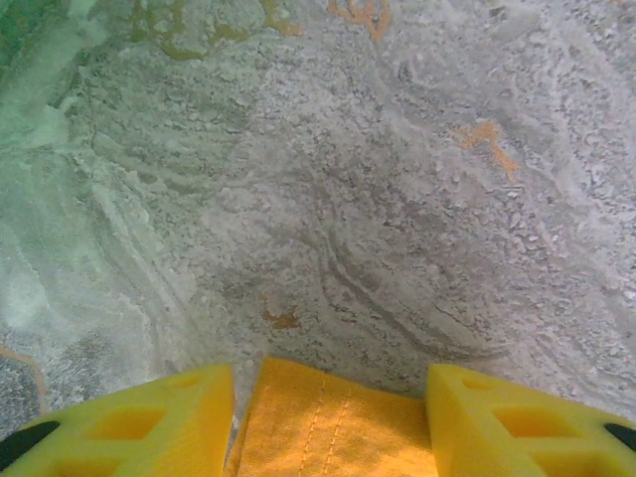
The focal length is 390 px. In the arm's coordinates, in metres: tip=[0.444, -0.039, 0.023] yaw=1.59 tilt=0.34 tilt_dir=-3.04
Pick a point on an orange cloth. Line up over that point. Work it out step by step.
Orange cloth: at (312, 422)
Going straight down, the gripper lands at: (328, 379)
Gap right in the image ≈ -0.004 m
Gap up in the image ≈ -0.011 m
Image right, in the arm's axes = (cos(yaw), sin(yaw)) = (cos(1.59), sin(1.59)) = (-0.019, 1.000)
Image up, in the arm's axes = (-sin(yaw), cos(yaw)) = (-1.000, -0.019)
Move = gap right × image right + gap up × image up = -0.004 × (-0.019, 1.000) + (-0.011) × (-1.000, -0.019) = (0.011, -0.004) m
Goal = tip + move = (0.444, -0.039) + (0.011, -0.004) = (0.455, -0.043) m
Distance to move = √(0.011² + (-0.004)²) = 0.012 m
Lined up to begin with (within 0.02 m)? 0.012 < 0.02, so yes
